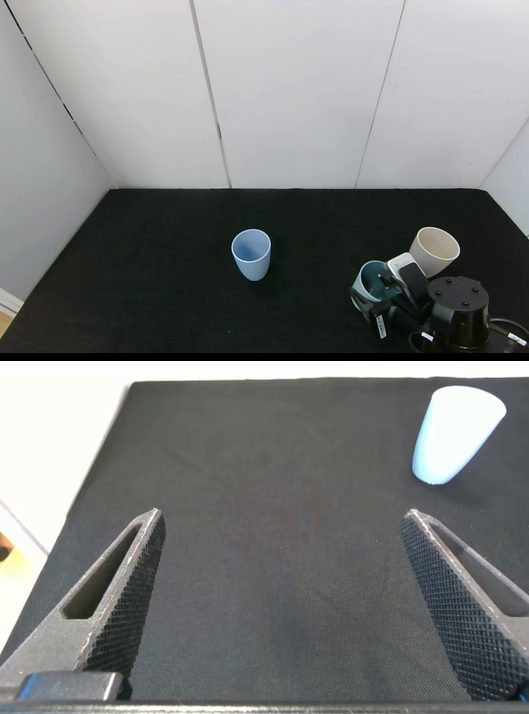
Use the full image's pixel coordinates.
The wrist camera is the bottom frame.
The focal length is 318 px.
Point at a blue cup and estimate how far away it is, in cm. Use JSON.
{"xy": [454, 435], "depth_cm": 35.3}
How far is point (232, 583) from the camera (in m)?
0.342
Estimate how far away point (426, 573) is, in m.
0.104
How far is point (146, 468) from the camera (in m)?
0.459
